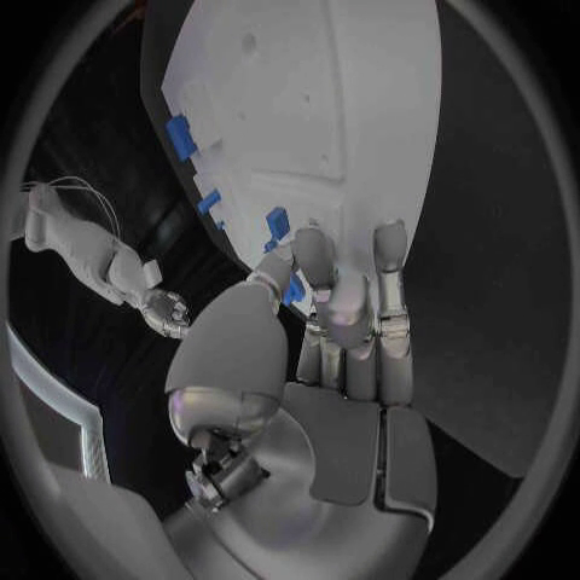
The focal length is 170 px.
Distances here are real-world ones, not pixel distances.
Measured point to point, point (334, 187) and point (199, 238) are 131.3 cm apart.
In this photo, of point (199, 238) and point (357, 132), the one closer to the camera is point (357, 132).
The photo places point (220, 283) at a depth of 102.7 cm.
